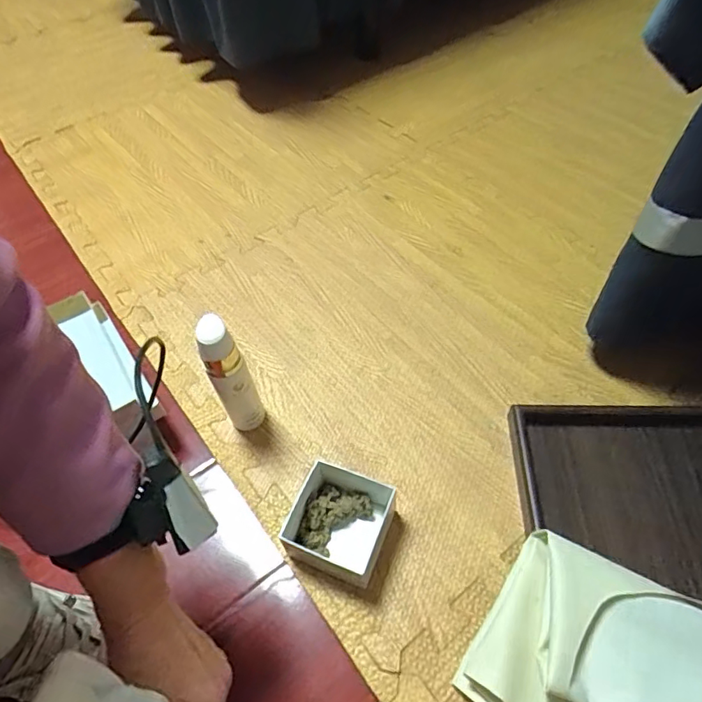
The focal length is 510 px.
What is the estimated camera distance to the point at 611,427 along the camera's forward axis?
56.2cm

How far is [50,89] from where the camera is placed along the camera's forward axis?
1124 millimetres

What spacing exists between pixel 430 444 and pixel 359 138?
0.612 m

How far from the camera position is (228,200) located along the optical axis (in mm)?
849

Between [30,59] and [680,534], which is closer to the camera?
[680,534]

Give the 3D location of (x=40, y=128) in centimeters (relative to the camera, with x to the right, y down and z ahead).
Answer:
(-63.3, -45.4, 103.2)

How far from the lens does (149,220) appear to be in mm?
838

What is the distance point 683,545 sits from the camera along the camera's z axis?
485 mm

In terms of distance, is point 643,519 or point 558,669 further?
point 643,519

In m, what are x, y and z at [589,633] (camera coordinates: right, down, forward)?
(0.193, 0.228, 0.409)

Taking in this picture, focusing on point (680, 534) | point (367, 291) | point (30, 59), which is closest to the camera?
point (680, 534)

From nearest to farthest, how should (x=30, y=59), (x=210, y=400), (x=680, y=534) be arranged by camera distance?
(x=680, y=534)
(x=210, y=400)
(x=30, y=59)

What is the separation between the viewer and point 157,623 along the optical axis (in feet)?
1.107

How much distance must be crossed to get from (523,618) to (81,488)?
0.362 metres

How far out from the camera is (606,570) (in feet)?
1.426

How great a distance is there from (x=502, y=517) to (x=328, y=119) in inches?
32.08

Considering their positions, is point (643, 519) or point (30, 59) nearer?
point (643, 519)

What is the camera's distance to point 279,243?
0.785 m

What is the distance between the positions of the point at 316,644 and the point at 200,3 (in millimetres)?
1039

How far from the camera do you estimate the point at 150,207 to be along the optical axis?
0.851m

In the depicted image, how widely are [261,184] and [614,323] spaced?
0.602 m

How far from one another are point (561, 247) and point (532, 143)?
0.851ft

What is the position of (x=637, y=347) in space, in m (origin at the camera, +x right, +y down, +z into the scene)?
(0.341, -0.004, 0.601)
